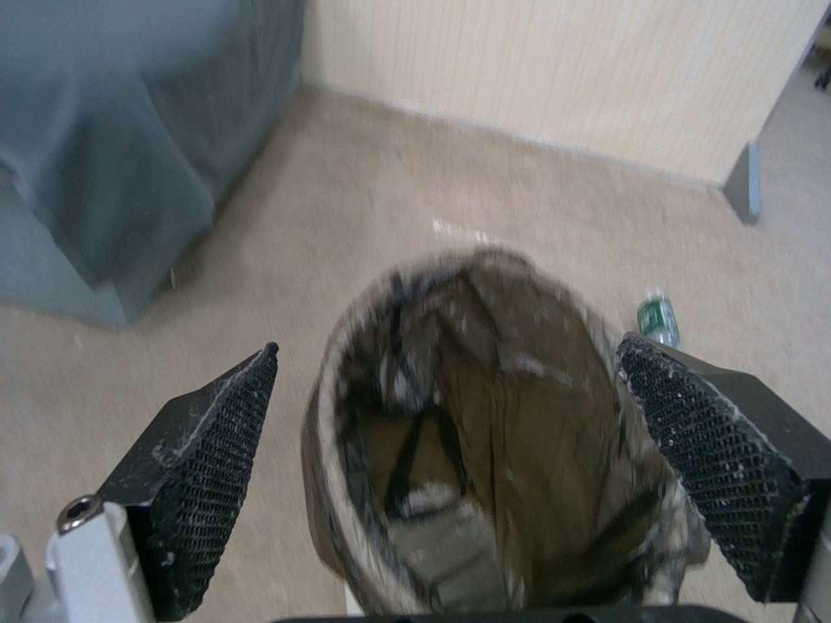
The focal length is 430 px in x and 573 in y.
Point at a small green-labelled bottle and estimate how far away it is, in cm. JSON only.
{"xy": [659, 319], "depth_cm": 69.1}
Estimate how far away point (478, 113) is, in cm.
112.7
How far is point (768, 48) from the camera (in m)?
0.975
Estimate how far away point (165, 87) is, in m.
0.476
